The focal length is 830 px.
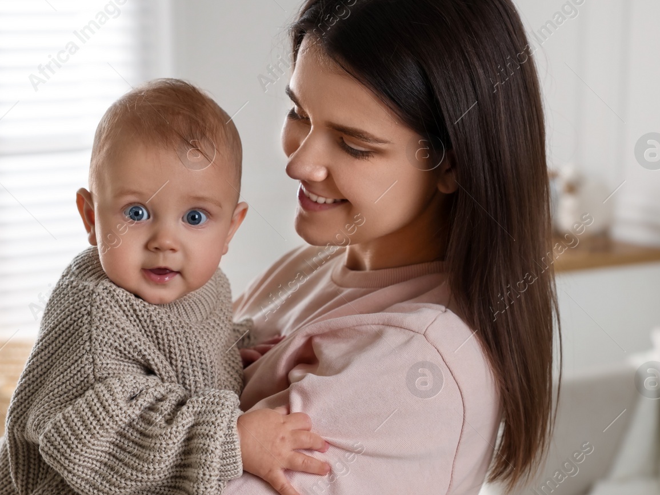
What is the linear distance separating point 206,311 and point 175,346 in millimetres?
92

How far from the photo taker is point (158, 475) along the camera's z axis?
0.91 meters

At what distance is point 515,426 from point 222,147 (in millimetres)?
539

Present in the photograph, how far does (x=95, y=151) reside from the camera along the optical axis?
1.05m

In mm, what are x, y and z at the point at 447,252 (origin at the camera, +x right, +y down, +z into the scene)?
(156, 7, 1106)

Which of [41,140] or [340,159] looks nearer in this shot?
[340,159]

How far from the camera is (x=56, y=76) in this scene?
3258mm

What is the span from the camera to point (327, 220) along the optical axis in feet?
3.63

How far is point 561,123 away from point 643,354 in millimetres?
921

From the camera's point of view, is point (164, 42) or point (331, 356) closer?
point (331, 356)

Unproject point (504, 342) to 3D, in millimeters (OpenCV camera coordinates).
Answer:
(222, 121, 1063)

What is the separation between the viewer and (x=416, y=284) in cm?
113

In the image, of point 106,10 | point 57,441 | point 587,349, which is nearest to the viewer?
point 57,441

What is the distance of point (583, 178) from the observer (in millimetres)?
2989

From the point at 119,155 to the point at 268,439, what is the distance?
0.38 meters

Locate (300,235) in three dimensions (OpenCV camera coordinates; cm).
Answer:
(-4, -2, 113)

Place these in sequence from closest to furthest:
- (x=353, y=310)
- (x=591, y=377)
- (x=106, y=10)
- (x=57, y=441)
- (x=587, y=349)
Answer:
(x=57, y=441) < (x=353, y=310) < (x=591, y=377) < (x=587, y=349) < (x=106, y=10)

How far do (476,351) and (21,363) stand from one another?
2150mm

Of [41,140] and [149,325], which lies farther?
[41,140]

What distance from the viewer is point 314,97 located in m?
1.06

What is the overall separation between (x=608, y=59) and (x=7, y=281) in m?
2.40

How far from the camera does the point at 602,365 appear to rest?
2.80 metres

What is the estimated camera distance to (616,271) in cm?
278
